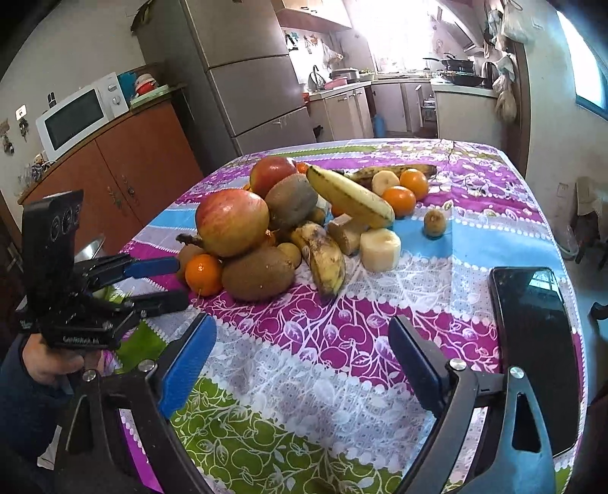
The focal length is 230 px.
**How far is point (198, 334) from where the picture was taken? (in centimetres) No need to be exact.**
Depth: 9cm.

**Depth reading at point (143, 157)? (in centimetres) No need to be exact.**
The camera is 77cm from point (143, 157).

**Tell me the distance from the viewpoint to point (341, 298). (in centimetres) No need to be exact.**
It's roughly 19cm from the lens.

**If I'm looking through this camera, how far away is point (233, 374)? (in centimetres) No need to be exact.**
Close to 16cm.

